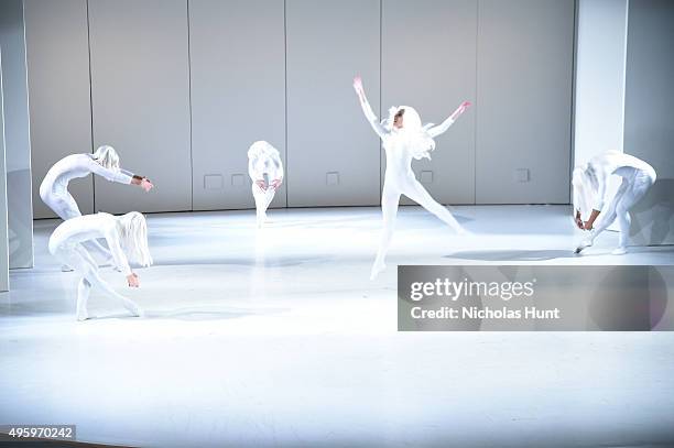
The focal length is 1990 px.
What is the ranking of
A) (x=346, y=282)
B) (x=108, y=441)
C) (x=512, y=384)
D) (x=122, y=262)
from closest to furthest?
(x=108, y=441)
(x=512, y=384)
(x=122, y=262)
(x=346, y=282)

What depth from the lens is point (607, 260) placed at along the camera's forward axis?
19.1 meters

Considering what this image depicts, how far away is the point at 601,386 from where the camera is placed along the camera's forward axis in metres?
10.6

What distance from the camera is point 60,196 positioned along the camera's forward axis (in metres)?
18.1

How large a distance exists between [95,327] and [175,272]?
4.79m

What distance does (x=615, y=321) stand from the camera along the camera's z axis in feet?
42.5

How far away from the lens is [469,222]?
2573cm

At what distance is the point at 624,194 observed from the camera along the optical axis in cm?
1958

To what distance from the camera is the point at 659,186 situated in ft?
67.7

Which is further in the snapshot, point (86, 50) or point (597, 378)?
point (86, 50)

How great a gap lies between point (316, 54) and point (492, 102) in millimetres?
2937

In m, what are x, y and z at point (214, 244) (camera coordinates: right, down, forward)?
(-1.35, 0.23, 21.89)

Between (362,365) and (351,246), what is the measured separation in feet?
32.7

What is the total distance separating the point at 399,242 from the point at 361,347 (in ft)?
31.3

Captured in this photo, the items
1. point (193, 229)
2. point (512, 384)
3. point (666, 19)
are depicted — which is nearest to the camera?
point (512, 384)

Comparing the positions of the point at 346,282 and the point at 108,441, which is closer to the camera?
the point at 108,441

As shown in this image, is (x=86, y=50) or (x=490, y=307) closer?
(x=490, y=307)

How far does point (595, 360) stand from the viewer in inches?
462

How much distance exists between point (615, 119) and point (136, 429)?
1579cm

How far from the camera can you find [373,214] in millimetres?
28016

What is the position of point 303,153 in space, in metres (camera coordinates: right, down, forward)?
(-0.50, -1.06, 29.80)

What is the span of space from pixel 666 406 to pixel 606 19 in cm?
1479

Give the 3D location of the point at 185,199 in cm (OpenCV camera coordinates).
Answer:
(-222, -35, 2912)
